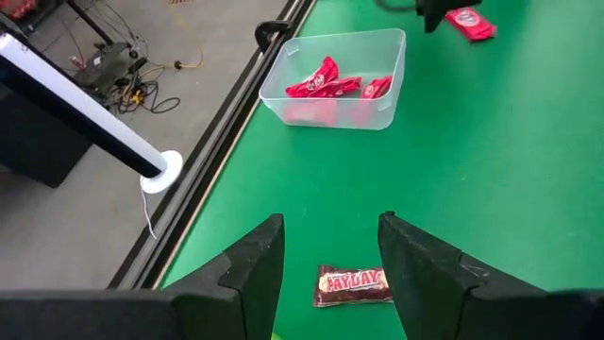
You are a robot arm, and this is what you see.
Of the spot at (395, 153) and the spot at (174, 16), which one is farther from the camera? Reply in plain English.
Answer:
Looking at the spot at (174, 16) and the spot at (395, 153), the one further back is the spot at (174, 16).
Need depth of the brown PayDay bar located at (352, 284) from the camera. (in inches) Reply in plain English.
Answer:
The camera is separated from the brown PayDay bar located at (352, 284) by 11.5 in.
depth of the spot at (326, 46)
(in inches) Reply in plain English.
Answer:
The spot at (326, 46) has a depth from the camera of 17.8 in.
